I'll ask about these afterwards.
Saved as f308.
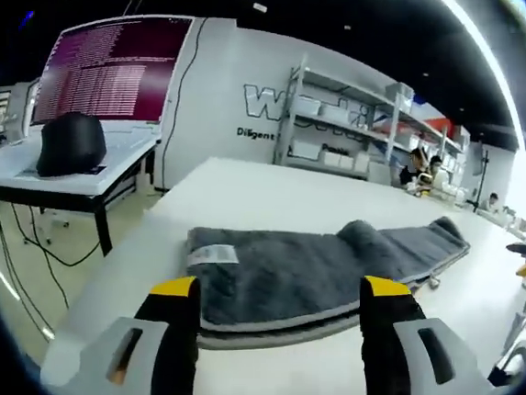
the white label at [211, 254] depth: 194 mm.
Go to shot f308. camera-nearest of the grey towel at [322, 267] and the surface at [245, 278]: The surface at [245, 278].
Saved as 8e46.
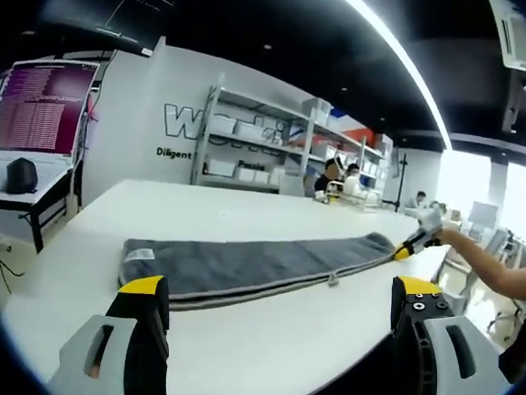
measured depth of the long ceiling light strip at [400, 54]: 1308 mm.
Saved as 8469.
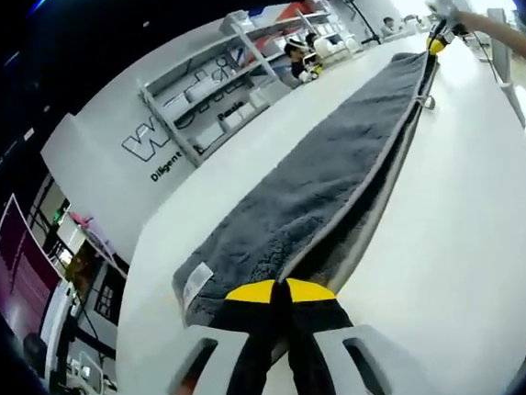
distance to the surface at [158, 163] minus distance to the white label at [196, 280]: 2195 mm.
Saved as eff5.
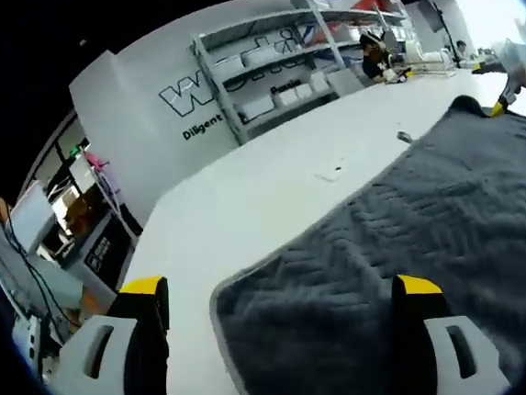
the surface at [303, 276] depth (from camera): 168 mm.
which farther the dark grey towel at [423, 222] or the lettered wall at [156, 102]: The lettered wall.
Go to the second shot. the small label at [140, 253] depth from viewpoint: 274 mm.
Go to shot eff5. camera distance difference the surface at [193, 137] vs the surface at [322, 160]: 1885 mm.
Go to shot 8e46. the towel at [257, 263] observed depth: 345 mm.
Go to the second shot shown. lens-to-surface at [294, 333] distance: 194 mm.
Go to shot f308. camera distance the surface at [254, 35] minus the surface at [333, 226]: 1734 mm.
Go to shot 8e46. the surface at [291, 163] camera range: 3514 mm.
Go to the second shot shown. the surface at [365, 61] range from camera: 2072 mm.
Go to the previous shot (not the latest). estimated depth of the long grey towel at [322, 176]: 190 mm.
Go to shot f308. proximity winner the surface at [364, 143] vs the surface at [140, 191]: The surface at [140, 191].
